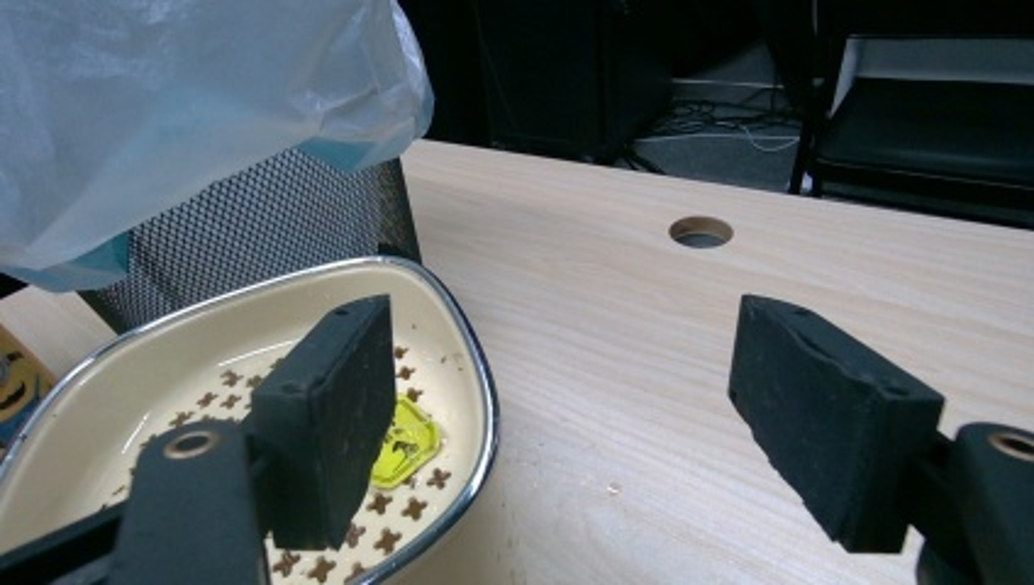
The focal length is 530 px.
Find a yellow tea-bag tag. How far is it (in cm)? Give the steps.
Pixel: (410, 444)
Endpoints: (395, 485), (422, 412)
Size in pixels = sqrt((422 - 395)^2 + (485 - 412)^2) = 78 px
True size: about 2.6 cm
Depth = focal length * true size / size in pixels = 530 * 2.6 / 78 = 17.7 cm
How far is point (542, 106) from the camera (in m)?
1.764
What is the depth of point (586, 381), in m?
0.320
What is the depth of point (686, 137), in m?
2.018
